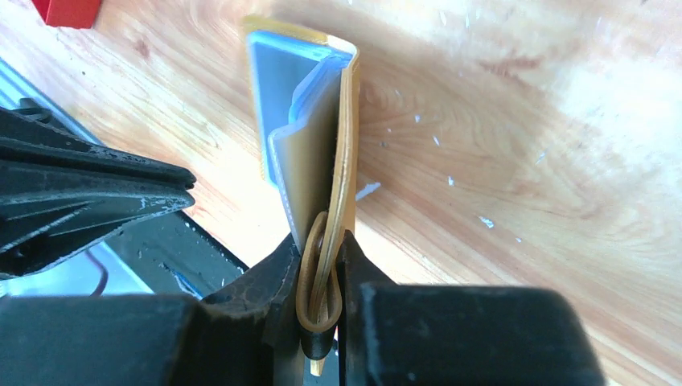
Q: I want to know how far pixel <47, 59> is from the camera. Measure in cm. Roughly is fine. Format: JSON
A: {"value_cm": 35}
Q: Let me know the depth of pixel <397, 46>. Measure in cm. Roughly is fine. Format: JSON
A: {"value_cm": 16}
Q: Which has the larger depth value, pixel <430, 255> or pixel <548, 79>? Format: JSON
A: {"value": "pixel <430, 255>"}
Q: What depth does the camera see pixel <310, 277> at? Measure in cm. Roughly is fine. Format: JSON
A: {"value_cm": 10}
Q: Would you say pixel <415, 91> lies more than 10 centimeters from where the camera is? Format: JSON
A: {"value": true}
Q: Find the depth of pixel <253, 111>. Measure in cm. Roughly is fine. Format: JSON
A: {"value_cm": 22}
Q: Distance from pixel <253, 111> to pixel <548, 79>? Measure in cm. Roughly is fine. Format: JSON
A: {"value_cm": 16}
